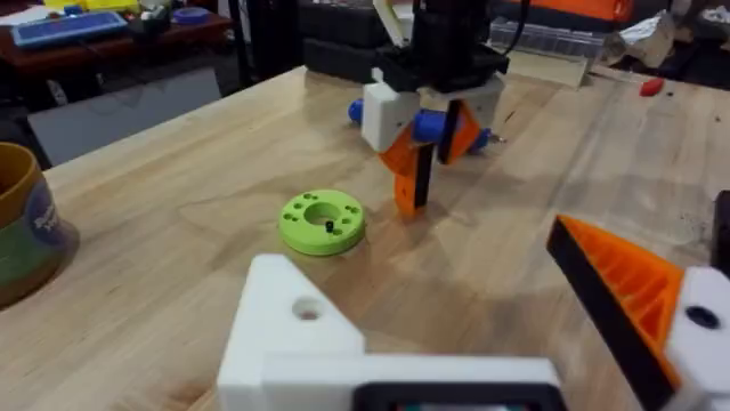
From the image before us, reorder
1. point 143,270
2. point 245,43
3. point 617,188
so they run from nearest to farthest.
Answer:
1. point 143,270
2. point 617,188
3. point 245,43

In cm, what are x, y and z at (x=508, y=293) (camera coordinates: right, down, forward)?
(13.2, 7.6, 37.4)

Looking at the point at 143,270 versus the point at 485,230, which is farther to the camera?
the point at 485,230

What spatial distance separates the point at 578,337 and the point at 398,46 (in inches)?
11.37

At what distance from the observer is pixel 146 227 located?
44.3cm

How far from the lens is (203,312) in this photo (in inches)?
13.98

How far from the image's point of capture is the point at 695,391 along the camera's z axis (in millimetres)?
95

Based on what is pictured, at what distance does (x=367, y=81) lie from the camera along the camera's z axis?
747 millimetres

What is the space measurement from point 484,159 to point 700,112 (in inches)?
16.25

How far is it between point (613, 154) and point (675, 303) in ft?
1.753

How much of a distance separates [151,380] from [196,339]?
0.042 m

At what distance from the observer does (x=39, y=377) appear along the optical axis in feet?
1.011

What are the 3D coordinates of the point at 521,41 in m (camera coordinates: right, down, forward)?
(0.291, -0.305, 0.755)

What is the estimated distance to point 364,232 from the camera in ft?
1.418

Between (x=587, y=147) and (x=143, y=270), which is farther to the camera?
(x=587, y=147)

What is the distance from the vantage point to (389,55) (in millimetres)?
351

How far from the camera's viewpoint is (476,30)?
326 mm

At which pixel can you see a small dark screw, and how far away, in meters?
(329, 226), 0.402 meters
